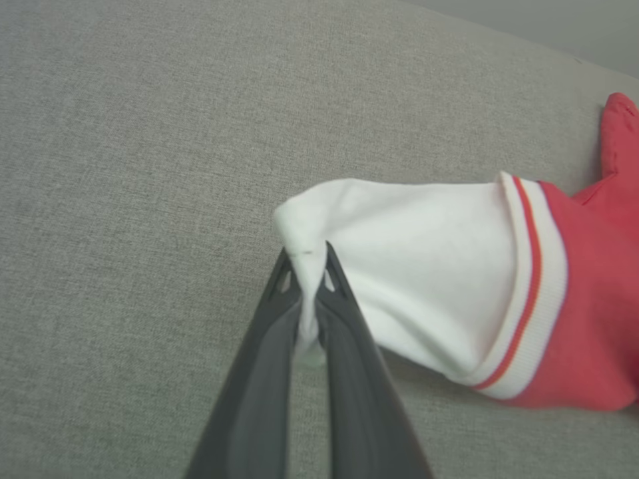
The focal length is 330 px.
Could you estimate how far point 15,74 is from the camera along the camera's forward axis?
0.181m

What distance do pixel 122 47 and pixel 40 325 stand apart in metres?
0.191

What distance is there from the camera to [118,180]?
0.538ft

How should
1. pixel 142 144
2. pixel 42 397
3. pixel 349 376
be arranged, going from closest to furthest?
1. pixel 349 376
2. pixel 42 397
3. pixel 142 144

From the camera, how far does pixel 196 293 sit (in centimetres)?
15.0

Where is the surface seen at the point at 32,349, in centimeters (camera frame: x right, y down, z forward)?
(-12.2, 4.7, 12.6)

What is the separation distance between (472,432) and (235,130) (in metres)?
0.204

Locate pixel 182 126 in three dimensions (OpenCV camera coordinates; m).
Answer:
(-0.083, -0.069, 0.187)

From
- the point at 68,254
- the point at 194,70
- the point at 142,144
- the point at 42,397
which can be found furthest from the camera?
the point at 194,70

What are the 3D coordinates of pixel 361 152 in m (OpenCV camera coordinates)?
(0.026, -0.056, 0.207)

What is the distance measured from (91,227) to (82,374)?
69 millimetres

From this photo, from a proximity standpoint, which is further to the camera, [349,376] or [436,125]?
[436,125]

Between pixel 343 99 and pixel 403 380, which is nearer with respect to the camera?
pixel 403 380

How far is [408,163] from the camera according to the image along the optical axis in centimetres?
21.1

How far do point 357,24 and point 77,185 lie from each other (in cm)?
26.1

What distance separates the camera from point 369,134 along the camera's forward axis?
21.5cm

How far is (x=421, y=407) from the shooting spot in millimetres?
156

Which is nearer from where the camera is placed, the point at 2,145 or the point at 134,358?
the point at 134,358

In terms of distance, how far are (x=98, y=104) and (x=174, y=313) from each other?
0.140 m

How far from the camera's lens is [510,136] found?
0.246m

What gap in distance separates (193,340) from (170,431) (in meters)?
0.036

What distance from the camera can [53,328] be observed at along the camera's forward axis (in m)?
0.131

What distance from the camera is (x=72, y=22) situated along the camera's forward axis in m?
0.213
